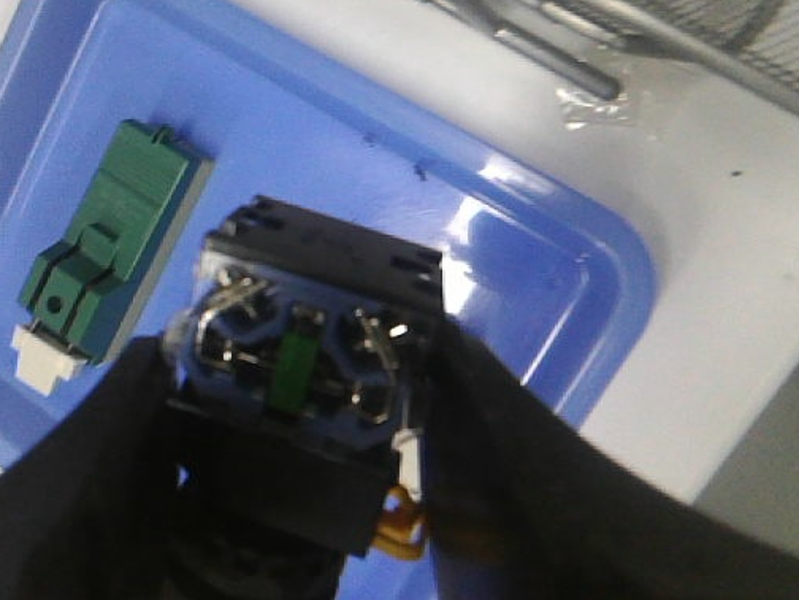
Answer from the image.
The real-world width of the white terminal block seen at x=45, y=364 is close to 3.3 cm.
